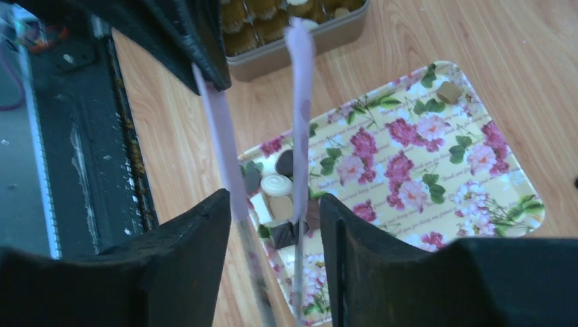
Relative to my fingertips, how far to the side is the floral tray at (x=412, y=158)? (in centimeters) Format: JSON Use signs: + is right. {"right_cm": 15.4}
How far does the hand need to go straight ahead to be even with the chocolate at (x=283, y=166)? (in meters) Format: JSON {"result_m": 0.140}
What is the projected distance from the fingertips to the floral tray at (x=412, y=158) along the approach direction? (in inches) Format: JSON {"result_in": 5.5}
